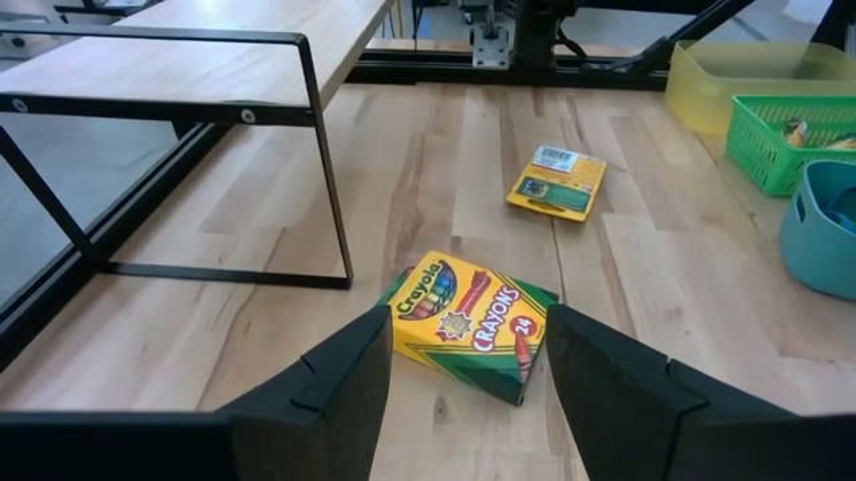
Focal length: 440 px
> fingertips—the green tray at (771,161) distance?
42.3 cm
> How far must the end effector move forward until its tips are level with the narrow yellow crayon box at (557,186)?
29.5 cm
> The gripper must shift which way to line up with the narrow yellow crayon box at (557,186), left or right?
right
